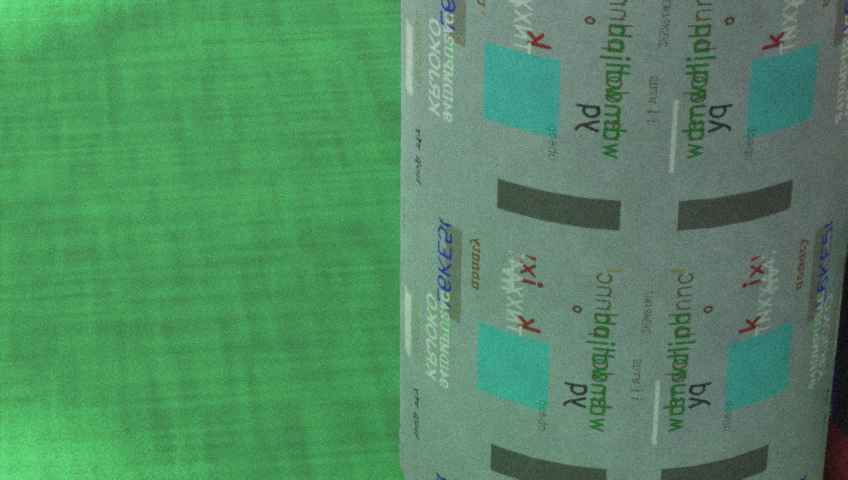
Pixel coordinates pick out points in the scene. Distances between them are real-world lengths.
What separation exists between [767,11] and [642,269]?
0.050 metres

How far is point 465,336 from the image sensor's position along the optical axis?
0.438m

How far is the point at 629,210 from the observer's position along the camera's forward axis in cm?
41.1

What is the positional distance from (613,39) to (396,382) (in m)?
0.142

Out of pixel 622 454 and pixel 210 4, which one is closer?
pixel 622 454

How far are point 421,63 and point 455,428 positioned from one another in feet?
0.230

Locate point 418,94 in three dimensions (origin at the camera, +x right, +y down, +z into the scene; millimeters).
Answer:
(-1, -26, 429)

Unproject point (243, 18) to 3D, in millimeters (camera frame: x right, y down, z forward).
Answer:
(-51, -62, 686)

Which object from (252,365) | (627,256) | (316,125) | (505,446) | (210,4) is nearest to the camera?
(627,256)

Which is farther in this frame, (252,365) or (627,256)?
(252,365)

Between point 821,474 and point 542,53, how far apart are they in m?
0.119

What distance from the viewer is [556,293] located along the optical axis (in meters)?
0.422

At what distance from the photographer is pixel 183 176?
0.602 meters

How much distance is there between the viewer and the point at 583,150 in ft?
1.337

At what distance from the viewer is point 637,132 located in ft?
1.327

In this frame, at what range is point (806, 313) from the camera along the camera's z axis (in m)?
0.437

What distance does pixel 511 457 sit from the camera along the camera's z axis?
0.443m

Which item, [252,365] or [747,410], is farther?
[252,365]

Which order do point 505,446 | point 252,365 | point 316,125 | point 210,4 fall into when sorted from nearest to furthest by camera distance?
point 505,446, point 252,365, point 316,125, point 210,4

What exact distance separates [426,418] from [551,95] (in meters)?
0.081

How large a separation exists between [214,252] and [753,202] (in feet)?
0.609

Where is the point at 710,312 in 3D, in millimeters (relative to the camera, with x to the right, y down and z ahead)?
(50, 13, 423)

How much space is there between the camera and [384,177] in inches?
23.70
